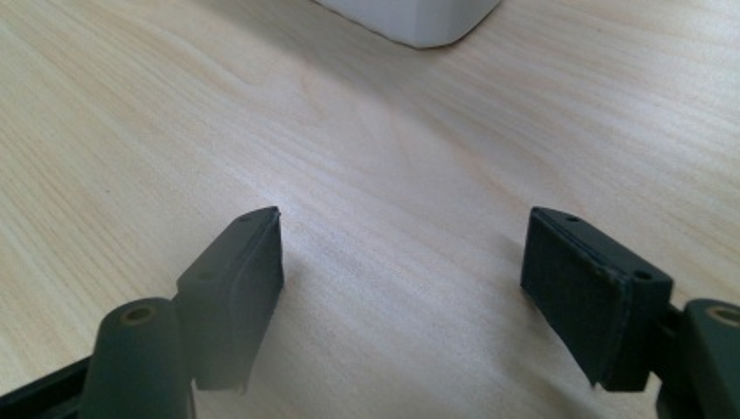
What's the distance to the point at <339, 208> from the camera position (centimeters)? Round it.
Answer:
About 12 centimeters from the camera.
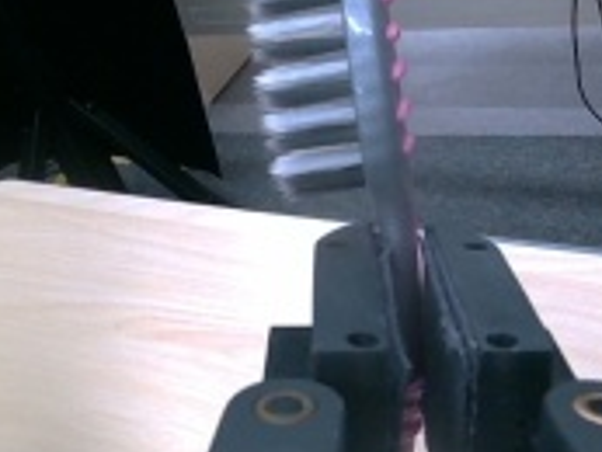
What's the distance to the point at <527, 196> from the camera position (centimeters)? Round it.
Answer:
About 139 centimeters from the camera.
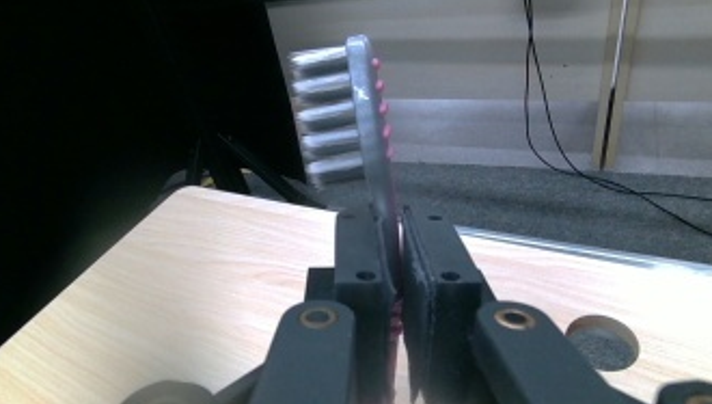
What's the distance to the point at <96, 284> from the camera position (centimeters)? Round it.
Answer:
About 54 centimeters from the camera.
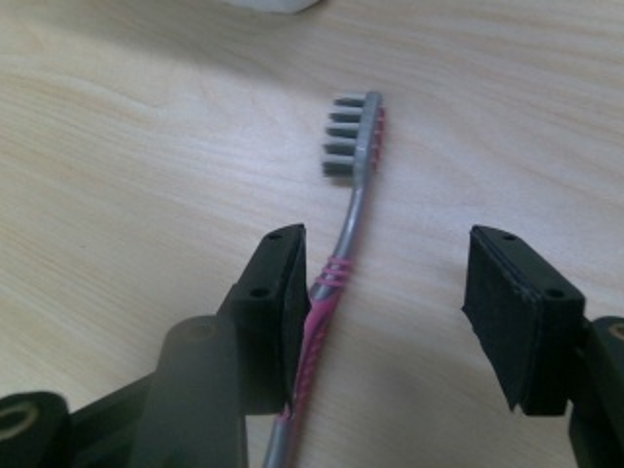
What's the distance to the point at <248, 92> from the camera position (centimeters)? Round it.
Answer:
About 16 centimeters from the camera.
